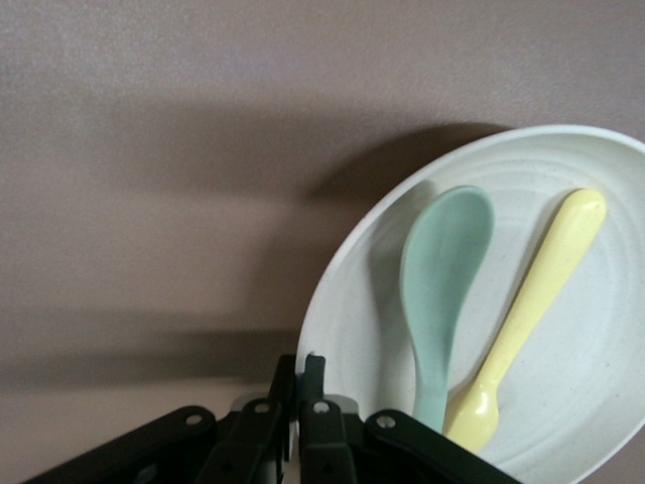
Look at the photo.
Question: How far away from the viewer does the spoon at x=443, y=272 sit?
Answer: I'd say 157 mm.

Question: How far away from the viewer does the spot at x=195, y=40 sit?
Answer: I'd say 124 mm.

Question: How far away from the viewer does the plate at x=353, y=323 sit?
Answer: I'd say 167 mm.

